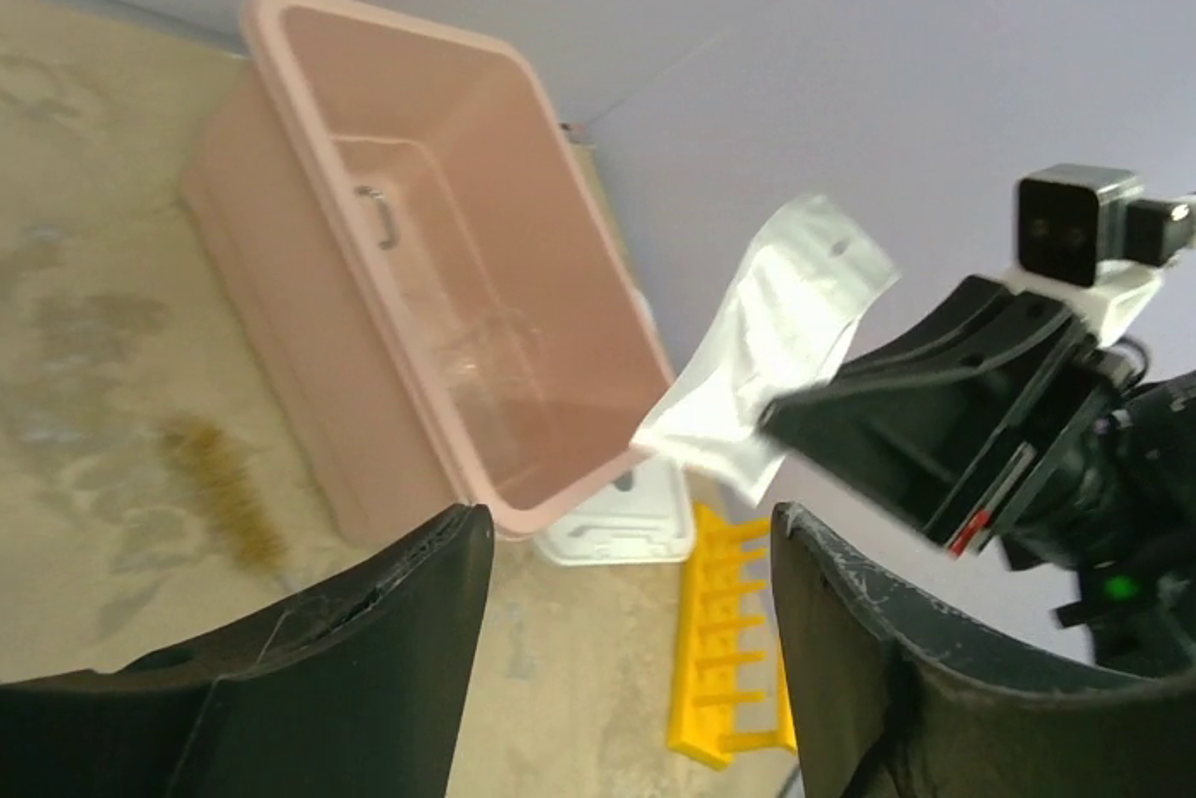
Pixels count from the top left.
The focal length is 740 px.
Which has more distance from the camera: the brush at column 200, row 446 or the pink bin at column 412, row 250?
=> the pink bin
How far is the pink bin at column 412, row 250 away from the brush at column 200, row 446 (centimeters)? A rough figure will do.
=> 22 centimeters
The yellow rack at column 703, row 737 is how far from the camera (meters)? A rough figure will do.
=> 0.62 meters
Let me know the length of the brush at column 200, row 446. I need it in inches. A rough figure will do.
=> 4 inches
